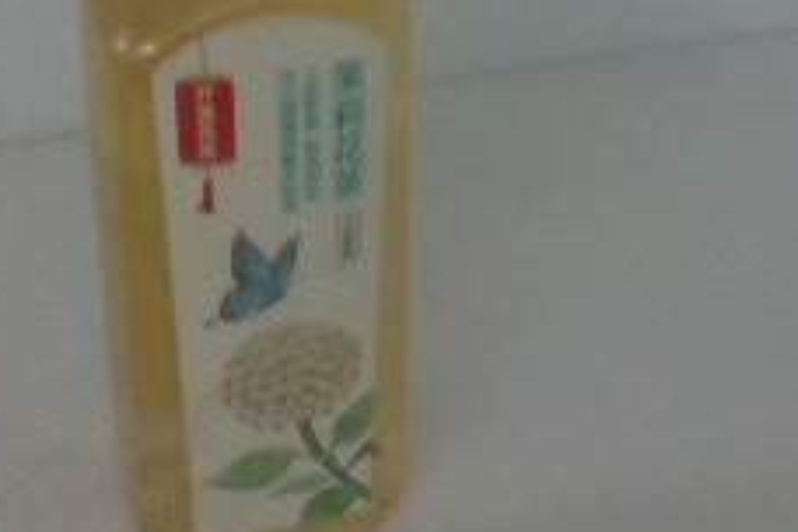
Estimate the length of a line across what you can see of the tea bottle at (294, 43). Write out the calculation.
Actual span: about 6.1 cm
Edge pixels: (85, 56), (410, 37)
Apparent span = sqrt((410 - 85)^2 + (56 - 37)^2) = 326 px
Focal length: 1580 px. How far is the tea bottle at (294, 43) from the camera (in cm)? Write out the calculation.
Depth = focal length * actual span / apparent span = 1580 * 6.1 / 326 = 29.6 cm
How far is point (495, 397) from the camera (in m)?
0.394
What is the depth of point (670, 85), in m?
0.552
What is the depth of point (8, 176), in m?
0.488
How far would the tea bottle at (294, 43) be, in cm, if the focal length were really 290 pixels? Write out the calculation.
Depth = focal length * actual span / apparent span = 290 * 6.1 / 326 = 5.4 cm
